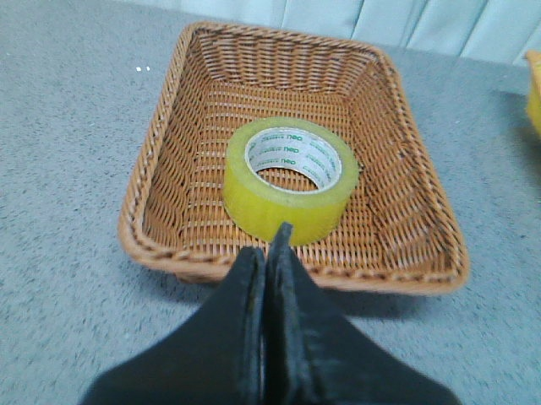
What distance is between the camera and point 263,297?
109 mm

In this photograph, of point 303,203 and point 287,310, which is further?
point 303,203

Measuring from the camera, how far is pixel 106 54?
530mm

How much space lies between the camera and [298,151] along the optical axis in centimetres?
38.4

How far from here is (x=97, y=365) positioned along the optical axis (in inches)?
10.48

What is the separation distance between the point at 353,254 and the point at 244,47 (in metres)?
0.286

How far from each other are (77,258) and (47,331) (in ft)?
0.191

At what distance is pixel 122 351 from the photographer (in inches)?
10.82

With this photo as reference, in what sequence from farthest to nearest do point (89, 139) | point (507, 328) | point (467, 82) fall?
1. point (467, 82)
2. point (89, 139)
3. point (507, 328)

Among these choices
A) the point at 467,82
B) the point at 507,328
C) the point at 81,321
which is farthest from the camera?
the point at 467,82

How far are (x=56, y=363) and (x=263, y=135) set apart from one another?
0.224 m

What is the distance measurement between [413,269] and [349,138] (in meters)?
0.190

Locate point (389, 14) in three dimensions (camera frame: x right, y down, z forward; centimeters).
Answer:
(18.3, -26.3, 64.7)

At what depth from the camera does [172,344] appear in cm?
6.9

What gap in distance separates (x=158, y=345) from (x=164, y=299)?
252 millimetres

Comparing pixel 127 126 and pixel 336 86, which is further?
pixel 336 86

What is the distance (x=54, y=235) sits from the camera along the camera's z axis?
0.329 m

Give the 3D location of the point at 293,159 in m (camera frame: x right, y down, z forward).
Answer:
(0.021, -0.024, 0.393)

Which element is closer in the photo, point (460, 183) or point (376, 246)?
point (376, 246)

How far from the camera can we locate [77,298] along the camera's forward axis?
0.970 feet

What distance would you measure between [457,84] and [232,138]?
437 millimetres

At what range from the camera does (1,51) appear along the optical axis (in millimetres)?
496

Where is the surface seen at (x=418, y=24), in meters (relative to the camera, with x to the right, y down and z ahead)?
(0.235, -0.254, 0.664)
